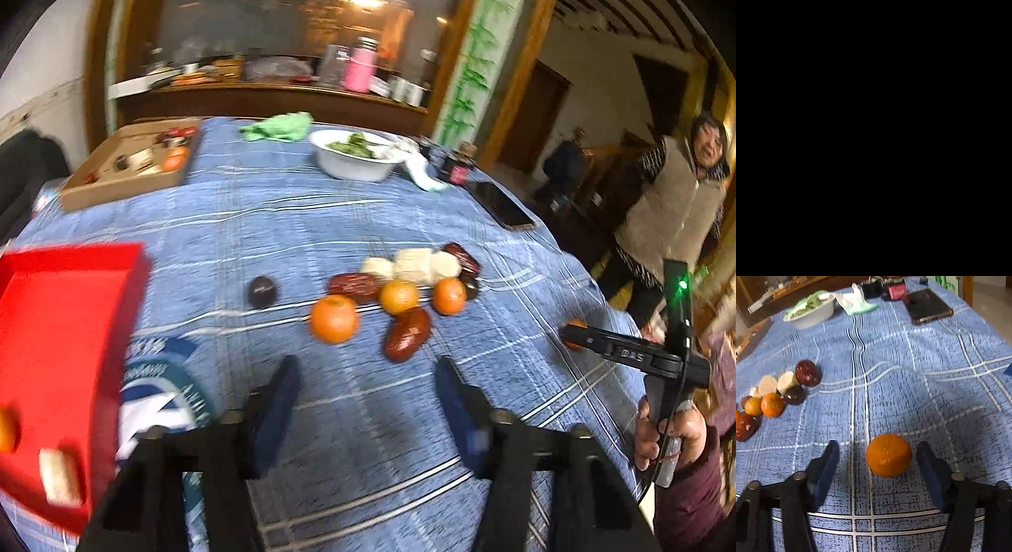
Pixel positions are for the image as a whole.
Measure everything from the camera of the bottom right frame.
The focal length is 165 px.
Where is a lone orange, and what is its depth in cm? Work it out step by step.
Pixel: (889, 455)
Edges: (865, 455), (912, 455)
Span in pixels = 912 - 865 = 47 px
Actual span: about 3.4 cm
Depth = focal length * actual span / span in pixels = 165 * 3.4 / 47 = 11.9 cm
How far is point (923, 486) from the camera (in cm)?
11.2
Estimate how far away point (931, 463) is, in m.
0.086
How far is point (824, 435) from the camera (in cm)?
16.4
